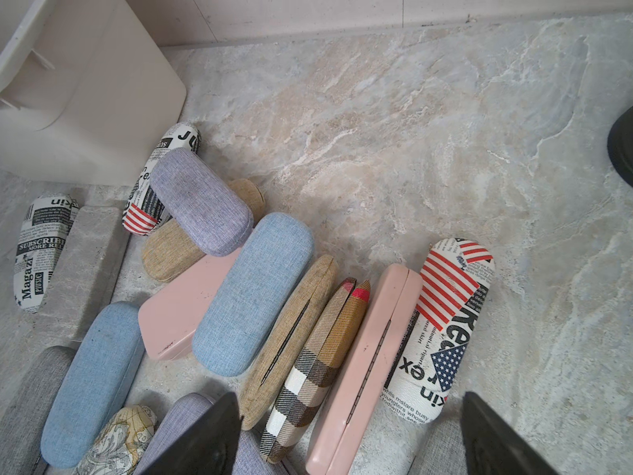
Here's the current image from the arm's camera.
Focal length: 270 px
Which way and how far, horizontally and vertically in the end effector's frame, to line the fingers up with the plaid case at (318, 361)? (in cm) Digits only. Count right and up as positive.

[-2.4, -8.6]

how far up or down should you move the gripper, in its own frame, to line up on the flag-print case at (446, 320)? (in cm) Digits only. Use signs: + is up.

-6.4

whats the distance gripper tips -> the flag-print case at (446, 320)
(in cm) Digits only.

16.0

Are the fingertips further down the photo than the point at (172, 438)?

no

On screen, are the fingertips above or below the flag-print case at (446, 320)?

below

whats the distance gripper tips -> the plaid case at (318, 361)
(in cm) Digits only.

13.2

